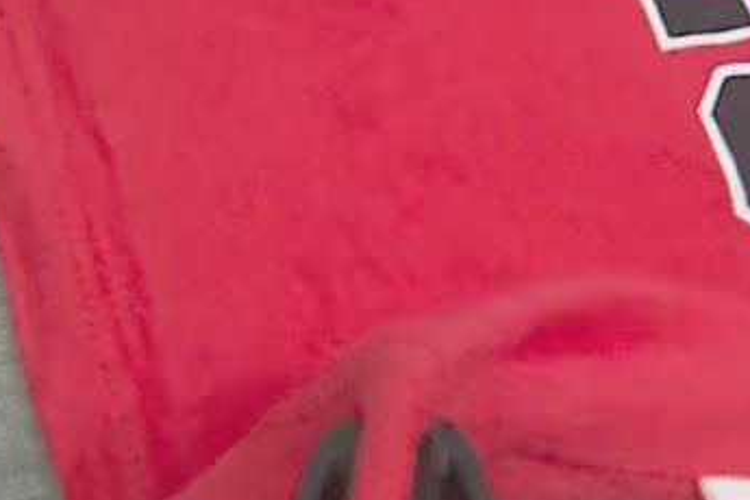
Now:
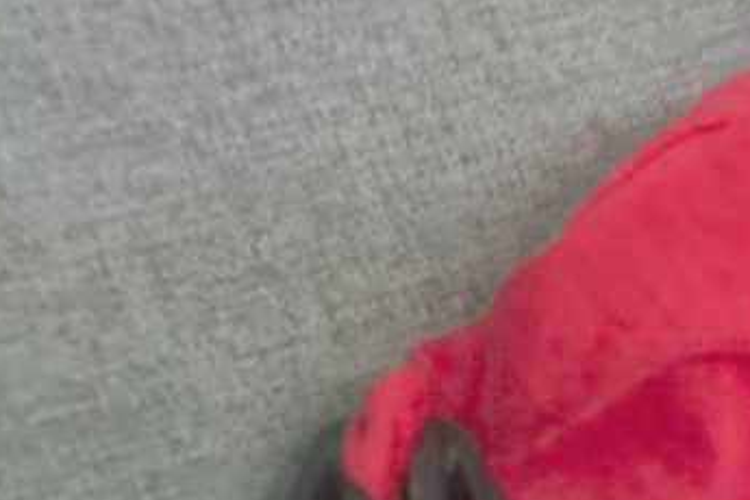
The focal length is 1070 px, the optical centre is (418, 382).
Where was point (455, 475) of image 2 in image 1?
on the gripper
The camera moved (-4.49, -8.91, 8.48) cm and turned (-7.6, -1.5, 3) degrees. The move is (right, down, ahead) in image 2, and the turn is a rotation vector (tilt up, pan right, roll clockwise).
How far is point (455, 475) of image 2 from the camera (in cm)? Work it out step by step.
In image 1: it moves with the camera, so can't triangulate
Depth by eye: about 9.2 cm
